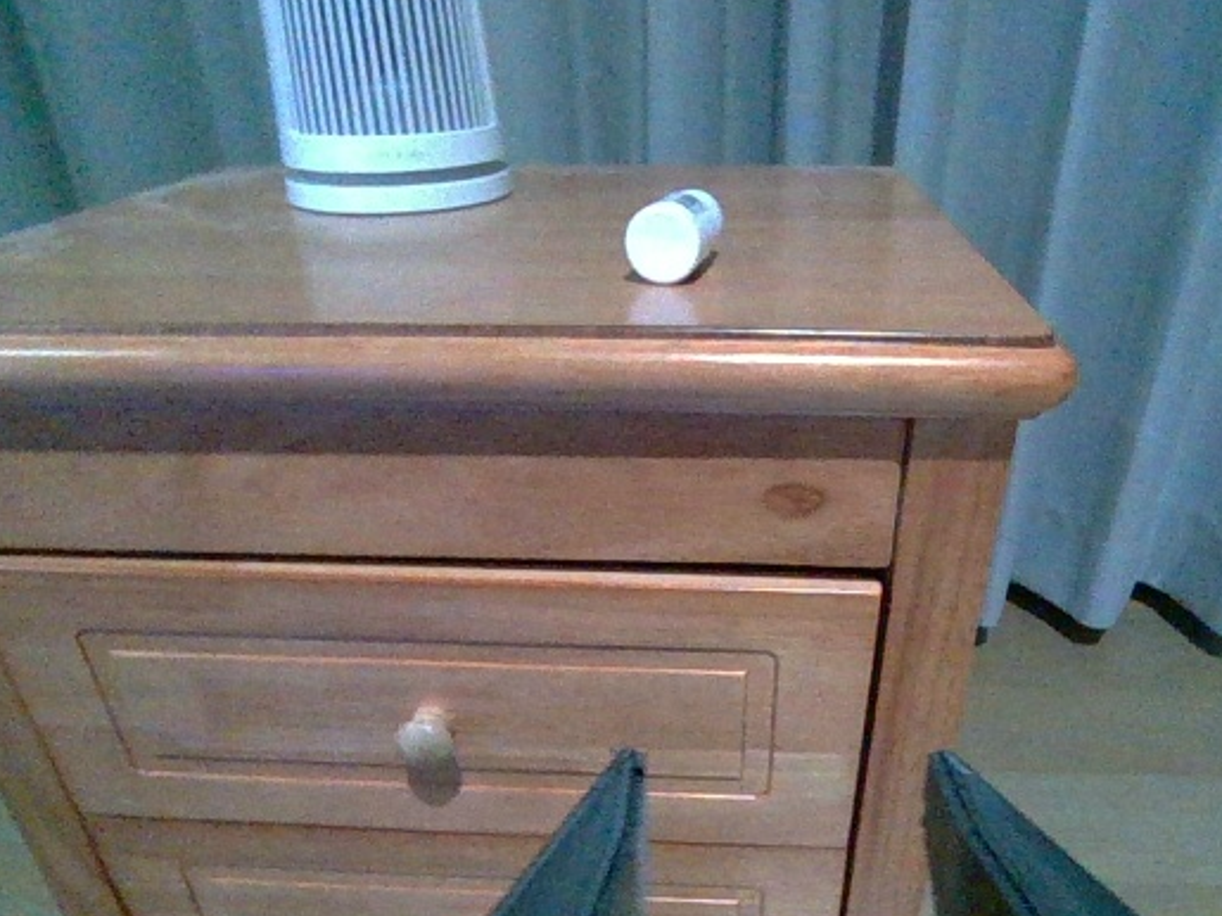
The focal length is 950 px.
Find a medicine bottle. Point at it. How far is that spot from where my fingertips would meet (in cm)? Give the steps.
Where the fingertips would meet: pixel (777, 786), depth ≈ 10.0 cm
Medicine bottle: pixel (677, 231), depth ≈ 35.8 cm
Ahead = object depth - fingertip depth = 35.8 - 10.0 = 25.8 cm
Right of the fingertips ≈ -1.8 cm
Down from the fingertips ≈ -15.2 cm
Straight-line distance = √(ahead² + right² + down²) = √(25.8² + (-1.8)² + (-15.2)²) = 30.0 cm
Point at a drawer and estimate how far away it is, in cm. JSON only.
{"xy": [228, 705], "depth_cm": 41.3}
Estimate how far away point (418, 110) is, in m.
0.504
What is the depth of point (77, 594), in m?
0.384
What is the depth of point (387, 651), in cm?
39.2
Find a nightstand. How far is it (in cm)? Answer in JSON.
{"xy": [964, 611], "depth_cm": 37.1}
